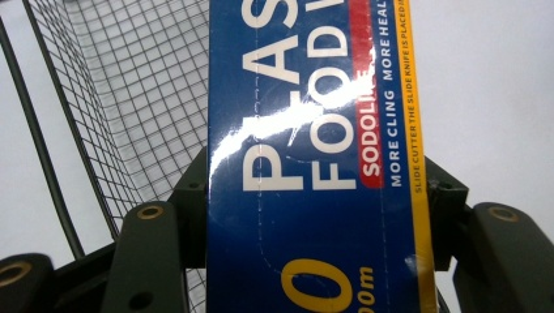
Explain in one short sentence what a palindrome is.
A palindrome is a word or phrase that reads the same forwards and backwards.
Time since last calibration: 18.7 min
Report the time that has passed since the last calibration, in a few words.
18.7 minutes
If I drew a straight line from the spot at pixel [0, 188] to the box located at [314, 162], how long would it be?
29.5 cm
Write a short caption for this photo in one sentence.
A blue and yellow box of food wrap sits between the black jaws of a gripper, with a wire basket behind it.
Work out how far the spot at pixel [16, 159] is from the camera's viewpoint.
24.3 cm
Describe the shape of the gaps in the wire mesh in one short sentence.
The gaps in the mesh are roughly square or diamond-shaped.
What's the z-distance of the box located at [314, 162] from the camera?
7.4 cm
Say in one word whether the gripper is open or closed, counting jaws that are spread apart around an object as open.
Open
